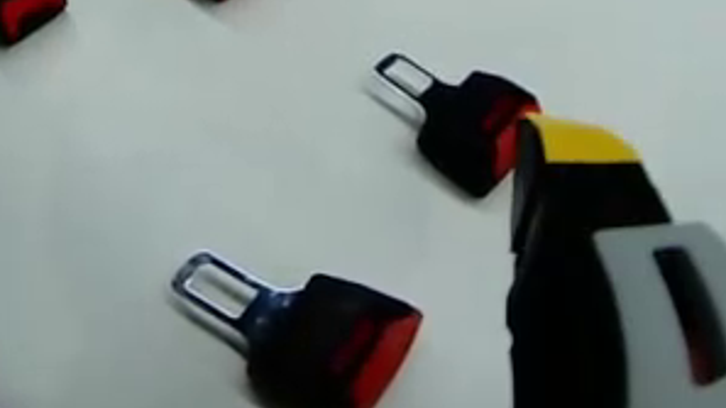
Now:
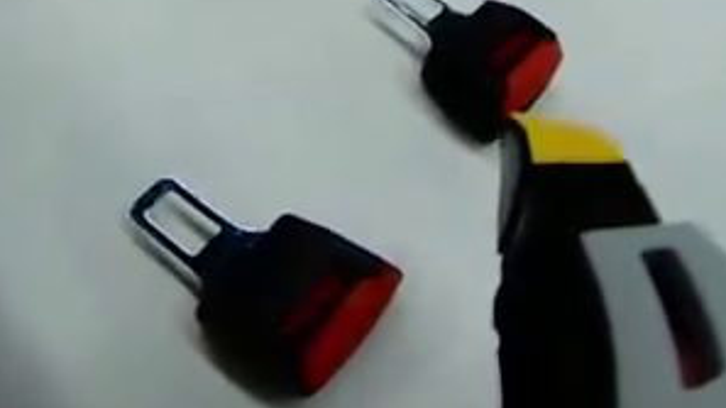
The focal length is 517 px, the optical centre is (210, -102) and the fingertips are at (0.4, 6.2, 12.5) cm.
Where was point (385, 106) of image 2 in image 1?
[387, 173]
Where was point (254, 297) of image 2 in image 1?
[296, 345]
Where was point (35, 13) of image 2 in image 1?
[44, 96]
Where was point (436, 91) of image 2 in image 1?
[433, 156]
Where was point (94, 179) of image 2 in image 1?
[128, 256]
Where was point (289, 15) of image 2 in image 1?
[292, 94]
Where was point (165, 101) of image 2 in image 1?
[185, 179]
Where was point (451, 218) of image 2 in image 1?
[458, 265]
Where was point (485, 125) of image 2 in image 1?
[480, 183]
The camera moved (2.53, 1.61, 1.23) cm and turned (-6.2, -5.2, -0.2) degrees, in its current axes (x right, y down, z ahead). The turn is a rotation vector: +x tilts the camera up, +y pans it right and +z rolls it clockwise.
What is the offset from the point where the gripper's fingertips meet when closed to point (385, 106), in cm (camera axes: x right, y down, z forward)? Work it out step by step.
Same point in image 1: (387, 173)
Lens distortion: too large to triangulate
Depth ≈ 18.3 cm
Right of the camera ≈ 6.9 cm
Down from the camera ≈ 8.1 cm
From the fingertips = (right, down, depth) − fingertips = (6.9, 8.1, 18.3) − (0.4, 6.2, 12.5) = (6.5, 1.9, 5.8) cm
Between the fingers? no
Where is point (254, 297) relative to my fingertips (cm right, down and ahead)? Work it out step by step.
Same point in image 1: (296, 345)
Lens distortion: too large to triangulate
Depth ≈ 11.0 cm
Right of the camera ≈ 1.2 cm
Down from the camera ≈ 10.9 cm
From the fingertips = (right, down, depth) − fingertips = (1.2, 10.9, 11.0) − (0.4, 6.2, 12.5) = (0.8, 4.7, -1.5) cm
Between the fingers? no
